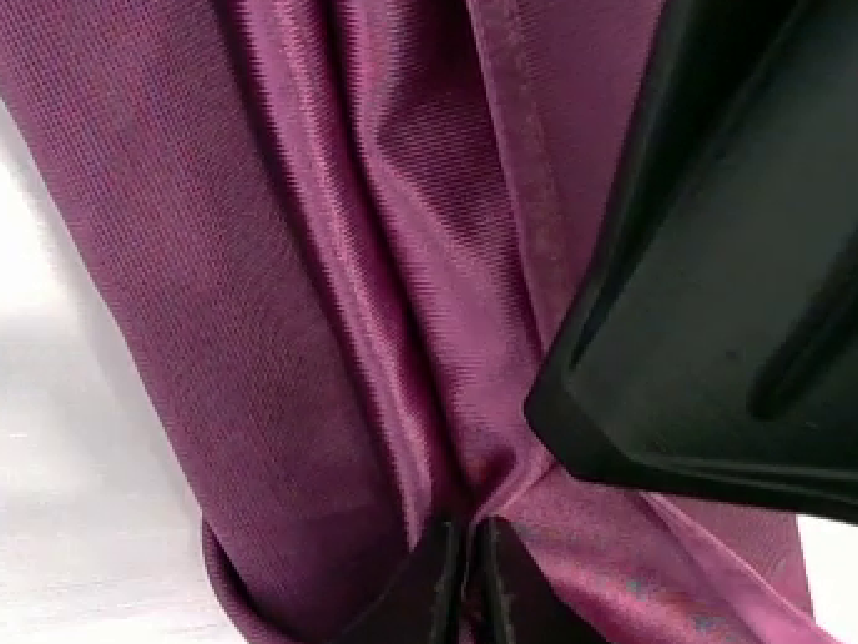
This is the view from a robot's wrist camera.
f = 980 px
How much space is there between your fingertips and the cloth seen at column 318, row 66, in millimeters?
About 72 millimeters

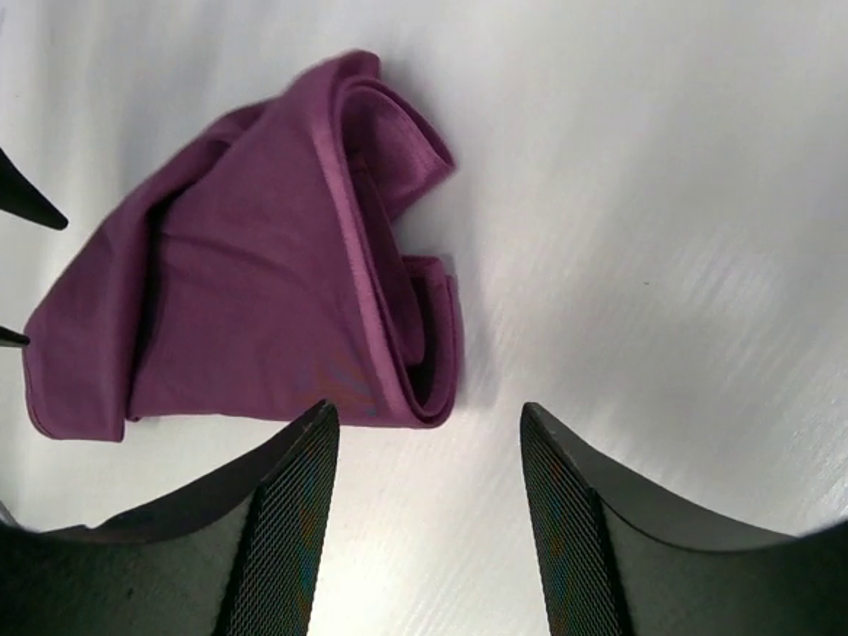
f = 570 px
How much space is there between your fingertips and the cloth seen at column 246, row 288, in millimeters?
About 125 millimeters

